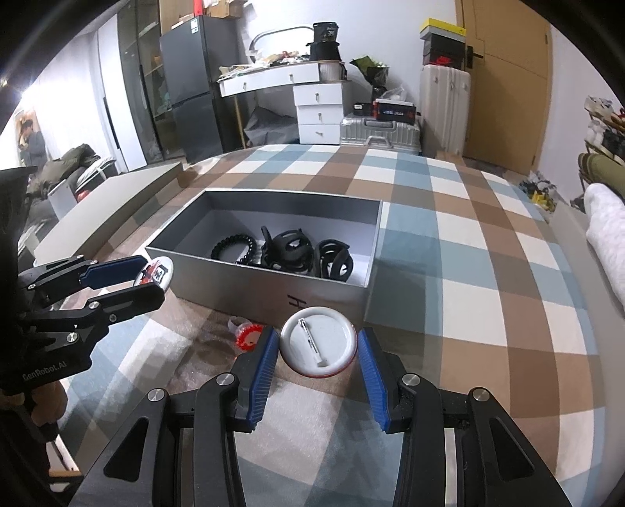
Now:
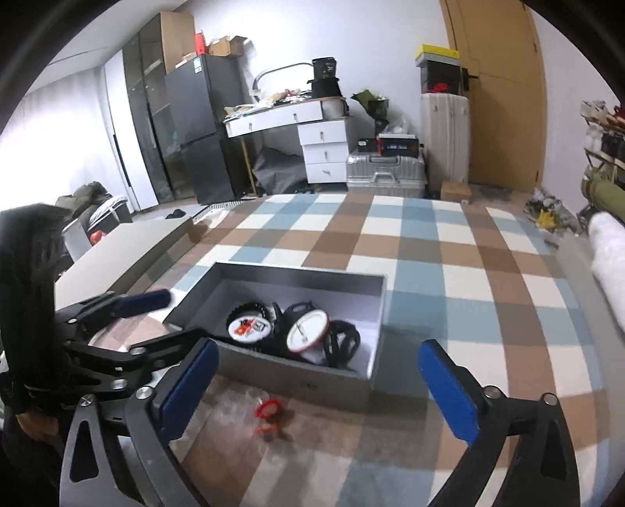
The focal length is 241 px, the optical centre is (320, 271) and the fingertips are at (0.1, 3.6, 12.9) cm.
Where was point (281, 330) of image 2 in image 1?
[269, 254]
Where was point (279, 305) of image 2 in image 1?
[269, 229]
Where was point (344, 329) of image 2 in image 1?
[337, 250]
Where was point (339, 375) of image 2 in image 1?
[332, 282]
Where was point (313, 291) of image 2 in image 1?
[304, 218]
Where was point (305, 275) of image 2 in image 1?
[297, 200]
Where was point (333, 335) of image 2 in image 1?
[324, 262]
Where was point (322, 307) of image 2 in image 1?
[312, 235]
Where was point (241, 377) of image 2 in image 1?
[226, 308]
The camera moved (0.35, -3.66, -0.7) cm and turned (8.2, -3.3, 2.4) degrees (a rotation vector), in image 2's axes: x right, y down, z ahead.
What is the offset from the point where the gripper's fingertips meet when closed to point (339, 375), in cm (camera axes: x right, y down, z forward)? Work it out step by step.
In image 1: (332, 282)
Lens distortion: too large to triangulate
Estimated depth ≈ 13.2 cm
Right of the camera ≈ 1.2 cm
Down from the camera ≈ 6.1 cm
From the fingertips = (right, down, depth) - fingertips = (1.2, 6.1, 13.2) - (0.1, 3.6, 12.9) = (1.1, 2.5, 0.3) cm
Between the fingers? no
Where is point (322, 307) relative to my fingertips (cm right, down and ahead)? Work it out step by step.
In image 1: (312, 235)
Lens distortion: small
With the camera's turn undone = (312, 235) rotated by (-8.2, 3.3, -2.4) degrees = (325, 270)
Disparity in y = 270 - 307 = -37 px
Pixels from centre = 270 - 271 = -1 px
Depth = (focal length * move down - pixels from centre * move ahead) / disparity = (241 * (-3.66) - (-1) * (-0.7)) / (-37) = (-882.06 - 0.7) / (-37) = -882.76 / (-37) = 23.9 cm
Right of the camera = (x - centre x) * depth / focal length = (322 - 320) * 23.9 / 241 = 0.2 cm
Down from the camera = (y - centre y) * depth / focal length = (307 - 271) * 23.9 / 241 = 3.6 cm
From the fingertips = (right, down, depth) - fingertips = (0.2, 3.6, 23.9) - (0.1, 3.6, 12.9) = (0.1, 0.0, 11.0) cm
Between the fingers? no
